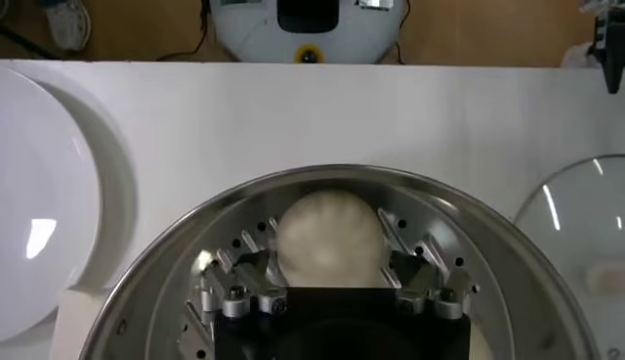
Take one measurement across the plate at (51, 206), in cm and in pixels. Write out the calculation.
True span: about 24.6 cm
Edge pixels: (50, 94), (50, 313)
Apparent span = 313 - 94 = 219 px
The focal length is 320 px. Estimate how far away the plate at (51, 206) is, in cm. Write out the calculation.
Depth = focal length * true span / apparent span = 320 * 24.6 / 219 = 35.9 cm
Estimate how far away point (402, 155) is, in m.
0.40
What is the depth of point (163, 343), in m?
0.24
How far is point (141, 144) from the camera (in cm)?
38.7
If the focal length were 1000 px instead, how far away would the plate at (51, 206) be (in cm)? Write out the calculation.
Depth = focal length * true span / apparent span = 1000 * 24.6 / 219 = 112.3 cm
